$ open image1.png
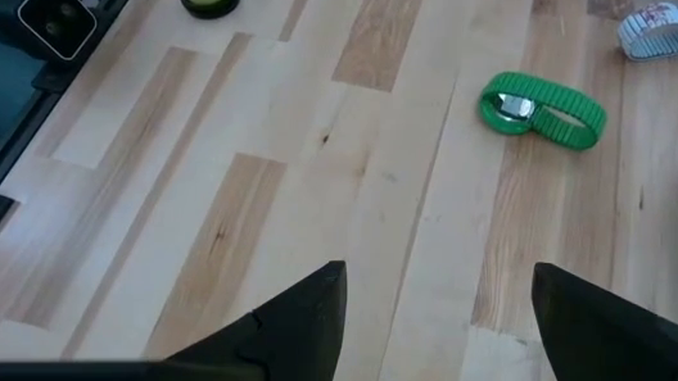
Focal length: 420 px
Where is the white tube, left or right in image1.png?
Right.
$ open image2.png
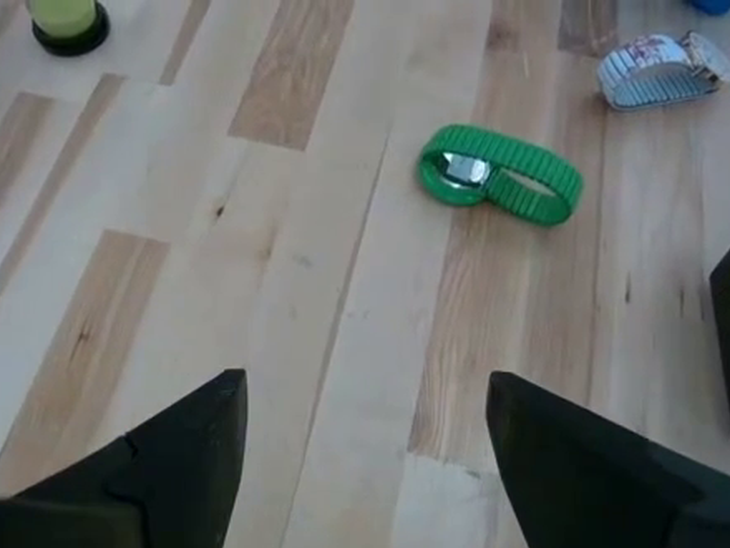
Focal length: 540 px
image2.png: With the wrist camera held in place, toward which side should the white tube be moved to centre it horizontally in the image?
Left.
